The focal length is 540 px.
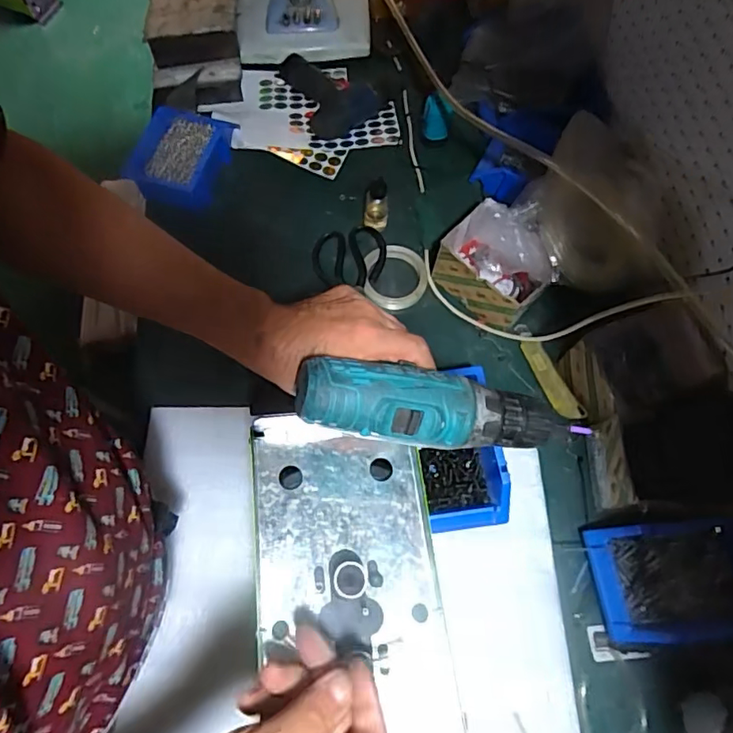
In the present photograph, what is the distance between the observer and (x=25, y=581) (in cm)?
28.0

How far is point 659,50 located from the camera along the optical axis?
2.310 ft

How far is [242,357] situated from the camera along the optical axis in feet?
1.343

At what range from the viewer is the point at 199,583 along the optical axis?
644 millimetres

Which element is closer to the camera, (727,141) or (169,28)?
(727,141)

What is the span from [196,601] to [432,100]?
76.3cm

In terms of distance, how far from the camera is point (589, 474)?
2.345ft

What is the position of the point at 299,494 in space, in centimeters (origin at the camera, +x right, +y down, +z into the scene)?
(-5.8, 10.3, 45.5)

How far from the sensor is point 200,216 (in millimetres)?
774

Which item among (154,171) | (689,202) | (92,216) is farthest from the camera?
(154,171)

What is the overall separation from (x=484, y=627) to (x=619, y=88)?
0.762 metres

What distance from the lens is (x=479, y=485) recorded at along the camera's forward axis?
2.276ft

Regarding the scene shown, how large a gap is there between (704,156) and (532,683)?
0.642m

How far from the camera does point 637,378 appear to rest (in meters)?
0.726

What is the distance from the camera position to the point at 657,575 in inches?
26.24

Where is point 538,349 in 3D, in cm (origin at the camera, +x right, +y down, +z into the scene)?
(22.8, -2.8, 74.1)

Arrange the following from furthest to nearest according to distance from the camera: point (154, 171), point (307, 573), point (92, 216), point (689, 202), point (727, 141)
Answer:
point (154, 171) → point (689, 202) → point (727, 141) → point (307, 573) → point (92, 216)

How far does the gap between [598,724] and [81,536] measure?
0.600 m

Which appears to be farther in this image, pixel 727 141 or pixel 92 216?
pixel 727 141

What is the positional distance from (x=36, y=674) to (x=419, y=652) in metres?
0.254

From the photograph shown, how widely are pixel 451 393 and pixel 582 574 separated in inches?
17.08

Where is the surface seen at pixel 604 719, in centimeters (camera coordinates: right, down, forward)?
(25.5, 37.9, 63.9)

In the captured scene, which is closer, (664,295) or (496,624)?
(664,295)
